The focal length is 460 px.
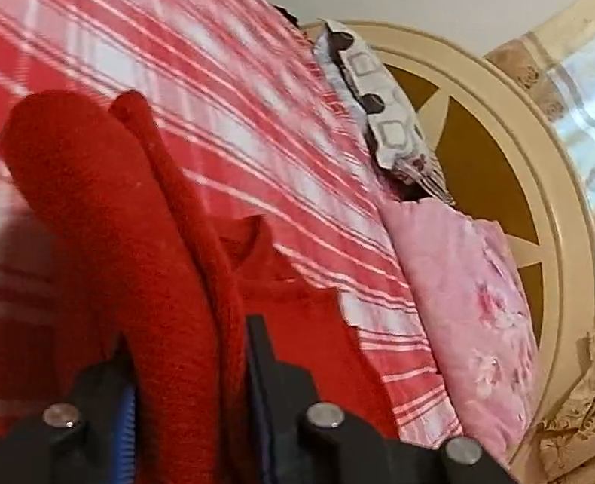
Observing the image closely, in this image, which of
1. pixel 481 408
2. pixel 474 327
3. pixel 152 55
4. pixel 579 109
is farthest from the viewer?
pixel 579 109

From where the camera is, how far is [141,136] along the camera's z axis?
116 millimetres

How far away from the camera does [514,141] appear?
1.290 m

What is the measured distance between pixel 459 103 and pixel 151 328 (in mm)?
1505

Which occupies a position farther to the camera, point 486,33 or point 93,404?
point 486,33

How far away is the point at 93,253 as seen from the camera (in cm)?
10.2

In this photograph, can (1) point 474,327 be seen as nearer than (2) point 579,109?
Yes

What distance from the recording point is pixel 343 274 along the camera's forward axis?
54.4cm

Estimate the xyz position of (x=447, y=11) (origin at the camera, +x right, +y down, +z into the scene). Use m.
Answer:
(0.613, -0.844, 1.543)

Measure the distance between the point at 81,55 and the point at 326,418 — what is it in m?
0.292

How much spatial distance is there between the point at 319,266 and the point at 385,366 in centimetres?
15.7

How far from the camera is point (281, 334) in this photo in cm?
32.8

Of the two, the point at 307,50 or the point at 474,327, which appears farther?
the point at 307,50

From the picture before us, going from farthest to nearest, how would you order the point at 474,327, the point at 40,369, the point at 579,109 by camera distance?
the point at 579,109, the point at 474,327, the point at 40,369

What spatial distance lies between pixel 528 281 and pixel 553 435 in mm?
425

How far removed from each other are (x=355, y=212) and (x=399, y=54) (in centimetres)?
107.5

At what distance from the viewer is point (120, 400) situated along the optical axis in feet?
0.274

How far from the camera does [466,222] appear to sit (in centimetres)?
103.4

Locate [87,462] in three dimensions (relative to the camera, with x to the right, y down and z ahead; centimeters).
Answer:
(-3.4, 3.9, 6.7)

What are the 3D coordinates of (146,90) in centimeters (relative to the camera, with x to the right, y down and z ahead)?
(-11.5, -11.8, 33.0)

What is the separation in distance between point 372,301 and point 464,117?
1.020 m

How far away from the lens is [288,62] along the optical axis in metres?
0.938

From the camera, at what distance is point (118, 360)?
96 mm
